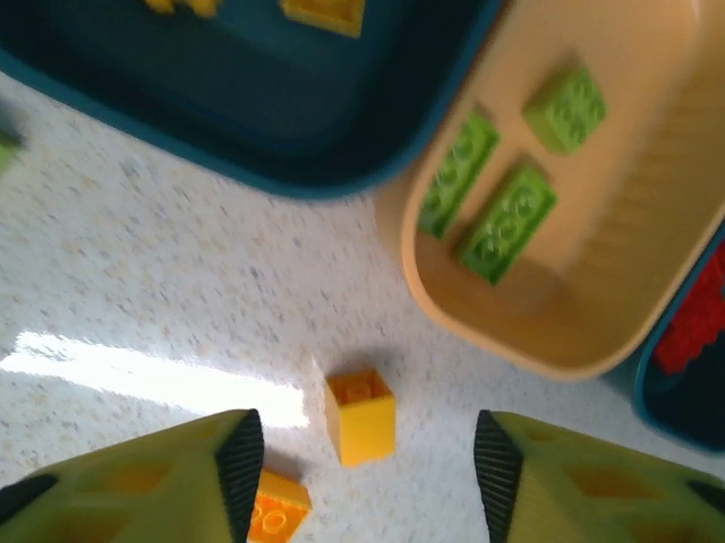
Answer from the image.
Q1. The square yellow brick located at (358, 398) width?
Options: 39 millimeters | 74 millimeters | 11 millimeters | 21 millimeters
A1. 39 millimeters

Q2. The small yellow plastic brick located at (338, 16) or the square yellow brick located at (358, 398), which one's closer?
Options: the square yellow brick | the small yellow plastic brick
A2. the small yellow plastic brick

